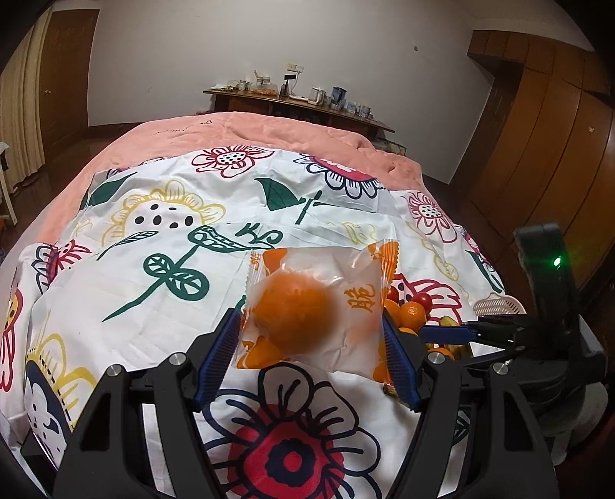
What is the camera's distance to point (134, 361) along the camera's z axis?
10.8 centimetres

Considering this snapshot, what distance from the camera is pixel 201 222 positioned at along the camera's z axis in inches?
16.18

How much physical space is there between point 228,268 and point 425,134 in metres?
3.28

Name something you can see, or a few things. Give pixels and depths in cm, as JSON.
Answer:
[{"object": "flower-printed white cotton sheet", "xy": [162, 319], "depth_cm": 13.9}, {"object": "wrapped orange", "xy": [308, 311], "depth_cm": 9.4}, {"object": "bedspread", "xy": [238, 269], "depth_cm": 20.5}]

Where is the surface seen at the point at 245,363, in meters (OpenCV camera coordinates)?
(-0.028, 0.052, 0.099)

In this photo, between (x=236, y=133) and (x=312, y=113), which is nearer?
(x=236, y=133)

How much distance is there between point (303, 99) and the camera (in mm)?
2133

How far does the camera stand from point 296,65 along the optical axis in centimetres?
200.8

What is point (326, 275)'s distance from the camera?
103 mm

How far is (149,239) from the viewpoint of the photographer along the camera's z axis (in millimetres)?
209

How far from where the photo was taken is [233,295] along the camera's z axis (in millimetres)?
180

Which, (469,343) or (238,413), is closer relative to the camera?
(238,413)

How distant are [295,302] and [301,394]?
0.10 m

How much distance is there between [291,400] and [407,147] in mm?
3259

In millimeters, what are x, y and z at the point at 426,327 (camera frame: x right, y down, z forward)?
(118, 75, 203)

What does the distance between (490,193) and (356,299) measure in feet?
7.97

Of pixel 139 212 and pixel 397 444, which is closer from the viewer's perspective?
pixel 397 444

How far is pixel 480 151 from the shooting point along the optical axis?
7.639 ft
